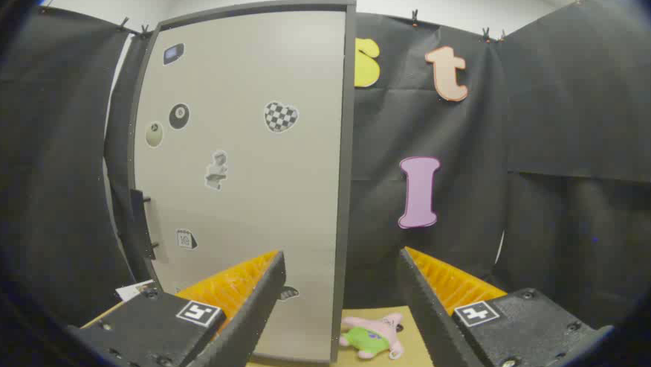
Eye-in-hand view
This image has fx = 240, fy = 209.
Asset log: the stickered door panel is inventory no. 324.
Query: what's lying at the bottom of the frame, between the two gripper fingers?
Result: It's a pink plush toy with a green patch.
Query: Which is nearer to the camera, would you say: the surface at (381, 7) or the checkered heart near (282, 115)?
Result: the checkered heart near (282, 115)
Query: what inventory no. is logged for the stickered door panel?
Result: No. 324
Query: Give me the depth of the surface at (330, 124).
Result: 32.4 cm
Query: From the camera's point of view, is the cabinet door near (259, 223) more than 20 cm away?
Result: yes
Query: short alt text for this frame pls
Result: Gripper facing a stickered door and black backdrop
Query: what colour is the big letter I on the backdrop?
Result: It's a light purple-pink with a darker purple edge.
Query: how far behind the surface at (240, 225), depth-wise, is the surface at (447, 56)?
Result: 53.4 cm
